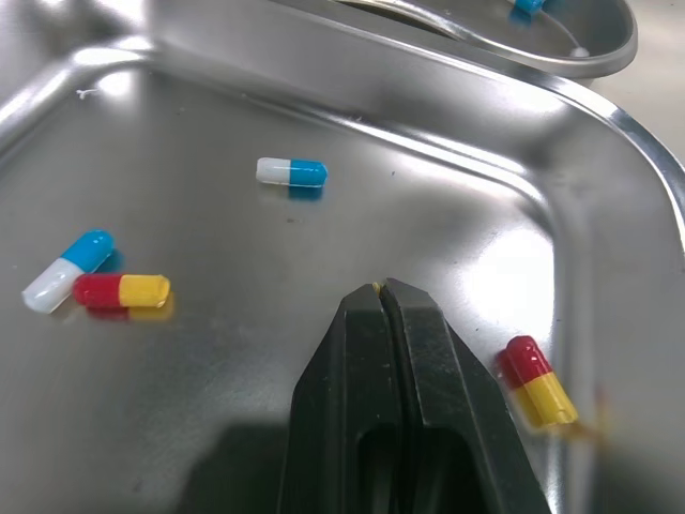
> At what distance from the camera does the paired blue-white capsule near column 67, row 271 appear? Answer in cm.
9.4 cm or so.
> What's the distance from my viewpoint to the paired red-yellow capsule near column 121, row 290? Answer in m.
Around 0.093 m.
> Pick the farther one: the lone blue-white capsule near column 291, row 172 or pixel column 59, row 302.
The lone blue-white capsule near column 291, row 172 is more distant.
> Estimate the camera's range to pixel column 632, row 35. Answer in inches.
I'd say 6.2 in.
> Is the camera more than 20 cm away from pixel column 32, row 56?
nope
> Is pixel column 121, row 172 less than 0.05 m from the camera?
nope
